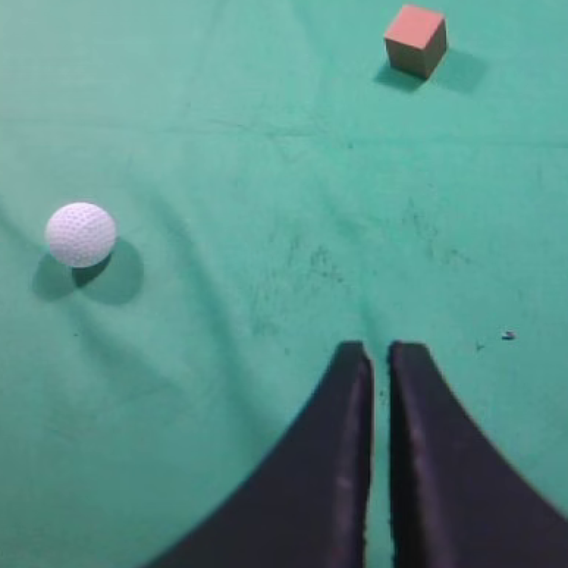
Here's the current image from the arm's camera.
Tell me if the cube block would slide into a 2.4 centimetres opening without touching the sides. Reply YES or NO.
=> NO
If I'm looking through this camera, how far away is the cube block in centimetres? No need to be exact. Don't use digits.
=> forty-six centimetres
